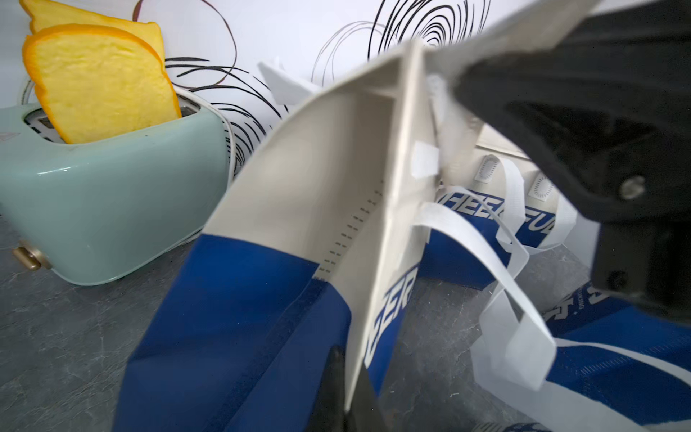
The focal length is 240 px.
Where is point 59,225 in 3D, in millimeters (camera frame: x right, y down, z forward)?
(-272, 6, 231)

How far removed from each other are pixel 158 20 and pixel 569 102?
0.440 metres

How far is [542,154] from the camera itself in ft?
0.275

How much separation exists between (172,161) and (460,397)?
468mm

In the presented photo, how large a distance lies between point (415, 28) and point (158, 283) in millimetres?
619

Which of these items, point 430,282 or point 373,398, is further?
point 430,282

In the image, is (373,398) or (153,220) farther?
(153,220)

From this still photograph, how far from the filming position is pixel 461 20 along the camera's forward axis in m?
0.530

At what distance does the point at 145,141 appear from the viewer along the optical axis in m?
0.255

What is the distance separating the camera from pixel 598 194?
3.33 inches

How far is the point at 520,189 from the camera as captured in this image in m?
0.275

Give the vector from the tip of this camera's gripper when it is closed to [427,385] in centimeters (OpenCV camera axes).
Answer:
(11.5, 16.4, 23.4)

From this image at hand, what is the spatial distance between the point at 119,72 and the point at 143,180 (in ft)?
0.325

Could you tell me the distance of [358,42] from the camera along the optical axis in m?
0.456

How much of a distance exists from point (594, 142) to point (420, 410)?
13.37 inches

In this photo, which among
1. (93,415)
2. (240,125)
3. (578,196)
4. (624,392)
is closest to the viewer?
(578,196)

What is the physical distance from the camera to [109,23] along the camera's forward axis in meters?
0.262

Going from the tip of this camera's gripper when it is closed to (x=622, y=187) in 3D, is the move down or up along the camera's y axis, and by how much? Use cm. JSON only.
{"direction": "up", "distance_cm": 6.0}

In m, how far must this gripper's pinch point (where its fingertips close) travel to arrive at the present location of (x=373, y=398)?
0.030

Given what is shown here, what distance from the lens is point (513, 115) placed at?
77 millimetres

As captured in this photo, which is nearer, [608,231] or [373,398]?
[373,398]

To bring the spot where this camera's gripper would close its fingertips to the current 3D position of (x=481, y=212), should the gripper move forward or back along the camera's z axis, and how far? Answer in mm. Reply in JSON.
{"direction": "forward", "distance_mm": 232}

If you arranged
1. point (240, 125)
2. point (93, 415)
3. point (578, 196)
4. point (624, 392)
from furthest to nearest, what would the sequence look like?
point (240, 125)
point (624, 392)
point (93, 415)
point (578, 196)

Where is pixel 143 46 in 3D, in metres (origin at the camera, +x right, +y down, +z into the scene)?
(-0.198, -0.159, 0.238)

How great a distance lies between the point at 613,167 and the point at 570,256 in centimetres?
70.9

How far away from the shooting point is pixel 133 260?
0.300 meters

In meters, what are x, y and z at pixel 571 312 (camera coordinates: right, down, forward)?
(0.342, 0.131, 0.359)
